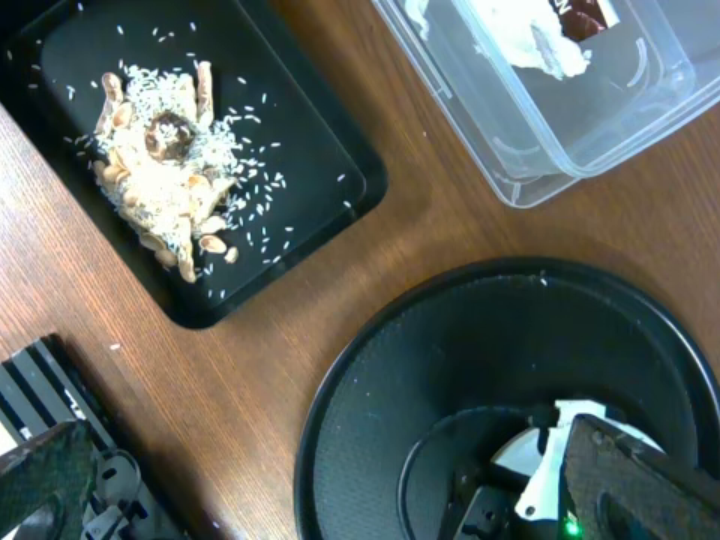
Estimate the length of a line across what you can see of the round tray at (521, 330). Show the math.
True size ≈ 32.9 cm
Opposite edges: (307, 421), (702, 358)
Size in pixels = sqrt((702 - 307)^2 + (421 - 358)^2) = 400 px
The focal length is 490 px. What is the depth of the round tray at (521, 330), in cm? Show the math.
Distance from the camera = focal length * true size / size in pixels = 490 * 32.9 / 400 = 40.3 cm
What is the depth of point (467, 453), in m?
0.406
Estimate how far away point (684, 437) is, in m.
0.417
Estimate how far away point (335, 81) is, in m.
0.380
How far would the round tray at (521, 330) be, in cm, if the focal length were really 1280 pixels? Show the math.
Distance from the camera = focal length * true size / size in pixels = 1280 * 32.9 / 400 = 105.3 cm
